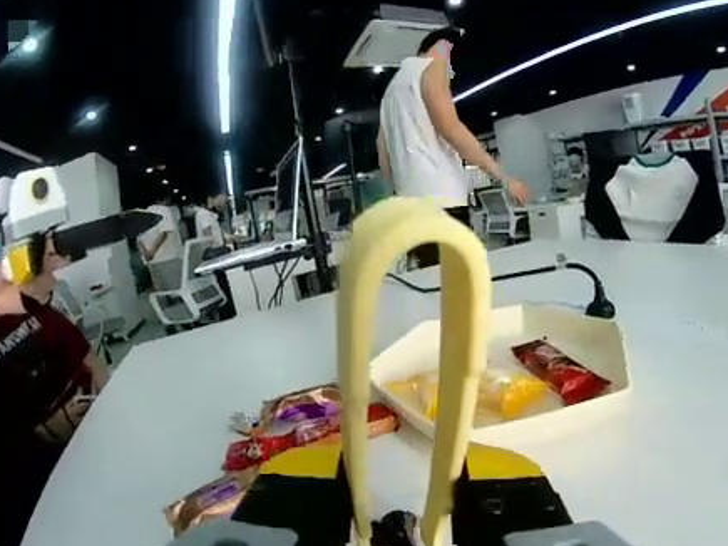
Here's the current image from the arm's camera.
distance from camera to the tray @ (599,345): 0.8ft
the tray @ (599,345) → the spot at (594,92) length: 18.7ft
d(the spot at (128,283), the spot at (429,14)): 16.3ft
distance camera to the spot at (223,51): 7.6ft
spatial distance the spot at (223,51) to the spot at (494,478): 10.3ft
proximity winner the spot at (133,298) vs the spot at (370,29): The spot at (370,29)
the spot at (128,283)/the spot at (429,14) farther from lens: The spot at (128,283)
